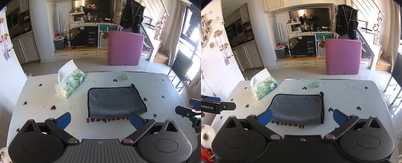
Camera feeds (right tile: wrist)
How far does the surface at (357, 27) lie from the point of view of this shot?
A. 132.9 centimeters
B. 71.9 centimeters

A. 132.9 centimeters

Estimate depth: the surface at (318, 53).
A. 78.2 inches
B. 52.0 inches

A. 78.2 inches

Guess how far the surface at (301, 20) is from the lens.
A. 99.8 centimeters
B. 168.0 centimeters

B. 168.0 centimeters

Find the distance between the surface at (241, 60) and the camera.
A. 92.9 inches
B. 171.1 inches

A. 92.9 inches

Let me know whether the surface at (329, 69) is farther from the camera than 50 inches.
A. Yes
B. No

A. Yes

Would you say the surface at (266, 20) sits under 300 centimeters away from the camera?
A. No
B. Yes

B. Yes

